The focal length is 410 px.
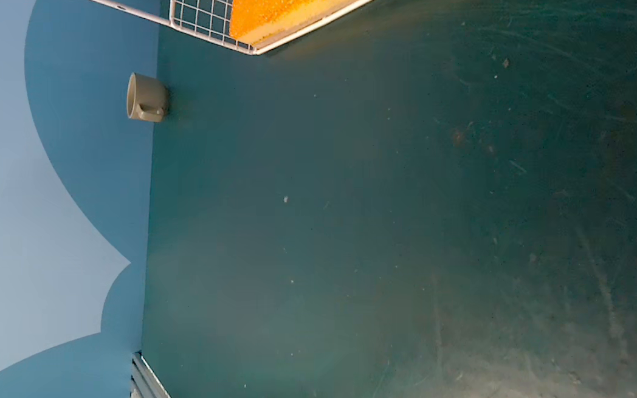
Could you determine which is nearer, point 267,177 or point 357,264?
point 357,264

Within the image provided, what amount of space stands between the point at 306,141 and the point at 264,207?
3.14 inches

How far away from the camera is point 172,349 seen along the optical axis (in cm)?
57.3

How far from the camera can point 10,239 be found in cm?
67.7

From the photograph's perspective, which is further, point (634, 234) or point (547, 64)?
point (547, 64)

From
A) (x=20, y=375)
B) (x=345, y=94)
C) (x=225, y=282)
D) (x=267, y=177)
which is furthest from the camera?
(x=20, y=375)

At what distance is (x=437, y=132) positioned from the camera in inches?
8.44

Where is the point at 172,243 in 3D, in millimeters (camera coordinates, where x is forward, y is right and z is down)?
(605, -215, 62)

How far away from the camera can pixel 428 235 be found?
0.213m

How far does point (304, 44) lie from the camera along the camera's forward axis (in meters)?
0.331

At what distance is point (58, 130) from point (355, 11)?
0.647 metres

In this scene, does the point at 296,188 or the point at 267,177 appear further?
the point at 267,177

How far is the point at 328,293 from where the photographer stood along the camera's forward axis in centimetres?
28.0

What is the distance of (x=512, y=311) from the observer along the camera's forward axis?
0.173m

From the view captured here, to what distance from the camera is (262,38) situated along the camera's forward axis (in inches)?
13.88

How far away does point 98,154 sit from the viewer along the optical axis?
74.8 centimetres

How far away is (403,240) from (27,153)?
718mm

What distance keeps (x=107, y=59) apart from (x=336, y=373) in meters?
0.721

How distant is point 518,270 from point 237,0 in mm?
305

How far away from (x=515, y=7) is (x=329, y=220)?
0.515ft

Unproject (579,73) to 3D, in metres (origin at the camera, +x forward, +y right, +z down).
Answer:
(0.160, 0.101, -0.045)

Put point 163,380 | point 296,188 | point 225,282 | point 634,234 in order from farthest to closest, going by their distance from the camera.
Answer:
point 163,380
point 225,282
point 296,188
point 634,234

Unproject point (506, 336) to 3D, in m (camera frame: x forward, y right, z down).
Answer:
(0.174, 0.081, 0.056)
